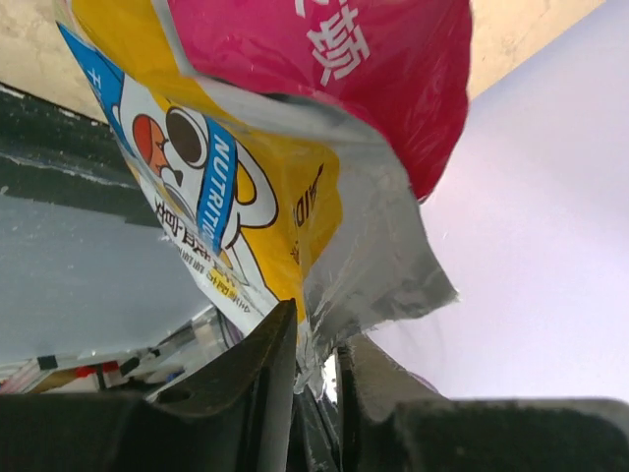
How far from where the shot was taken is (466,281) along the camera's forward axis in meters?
0.727

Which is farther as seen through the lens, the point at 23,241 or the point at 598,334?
the point at 598,334

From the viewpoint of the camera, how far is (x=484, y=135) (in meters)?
0.739

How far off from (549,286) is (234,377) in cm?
71.3

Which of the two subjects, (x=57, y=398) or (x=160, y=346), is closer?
(x=57, y=398)

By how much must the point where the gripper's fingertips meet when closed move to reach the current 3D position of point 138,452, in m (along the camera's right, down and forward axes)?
(-0.015, -0.008, -0.113)

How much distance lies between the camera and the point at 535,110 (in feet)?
2.317

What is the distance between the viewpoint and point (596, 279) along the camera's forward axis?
0.640 m

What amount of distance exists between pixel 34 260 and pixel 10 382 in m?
0.415

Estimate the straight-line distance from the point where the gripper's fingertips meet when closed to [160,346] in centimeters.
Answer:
102.6

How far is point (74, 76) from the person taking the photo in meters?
0.345

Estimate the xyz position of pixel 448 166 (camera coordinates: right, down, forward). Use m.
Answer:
(0.246, -0.127, 0.762)

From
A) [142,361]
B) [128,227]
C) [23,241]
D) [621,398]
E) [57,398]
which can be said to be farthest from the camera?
[142,361]

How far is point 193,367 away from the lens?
1194 millimetres

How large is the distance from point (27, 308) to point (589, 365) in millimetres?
836

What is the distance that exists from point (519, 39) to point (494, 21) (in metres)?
0.100

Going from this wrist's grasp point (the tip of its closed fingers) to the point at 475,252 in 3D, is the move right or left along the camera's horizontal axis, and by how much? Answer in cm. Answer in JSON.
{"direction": "right", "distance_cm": 28.2}

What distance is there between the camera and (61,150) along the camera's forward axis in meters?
0.400

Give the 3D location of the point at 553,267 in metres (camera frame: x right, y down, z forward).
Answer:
(0.393, 0.052, 0.668)

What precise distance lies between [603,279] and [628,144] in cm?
22.0

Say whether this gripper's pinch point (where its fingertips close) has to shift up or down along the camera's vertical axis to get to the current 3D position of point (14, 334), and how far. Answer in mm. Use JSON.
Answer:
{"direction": "down", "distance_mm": 122}

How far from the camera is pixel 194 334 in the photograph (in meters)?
1.102

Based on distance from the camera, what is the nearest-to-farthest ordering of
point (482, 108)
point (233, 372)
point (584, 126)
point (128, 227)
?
1. point (233, 372)
2. point (128, 227)
3. point (584, 126)
4. point (482, 108)

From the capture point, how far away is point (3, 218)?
0.433 m

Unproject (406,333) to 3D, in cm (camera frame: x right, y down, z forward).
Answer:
(16.9, 17.9, 76.4)

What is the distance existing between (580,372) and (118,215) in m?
0.707

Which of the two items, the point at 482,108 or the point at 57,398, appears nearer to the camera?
the point at 57,398
